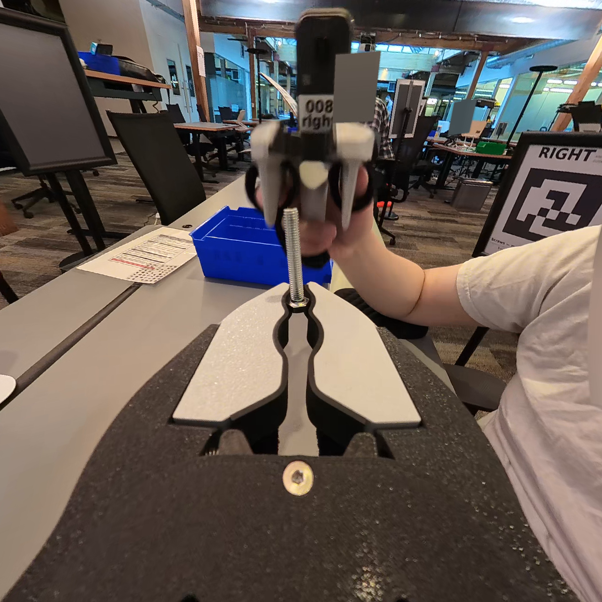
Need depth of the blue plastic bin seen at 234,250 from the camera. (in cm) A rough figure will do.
51cm
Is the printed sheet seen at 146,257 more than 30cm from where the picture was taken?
yes
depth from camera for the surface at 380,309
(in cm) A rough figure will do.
43cm
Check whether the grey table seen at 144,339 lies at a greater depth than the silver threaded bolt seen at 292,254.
yes
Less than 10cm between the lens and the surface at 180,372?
yes
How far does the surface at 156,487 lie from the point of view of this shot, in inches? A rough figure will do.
2in
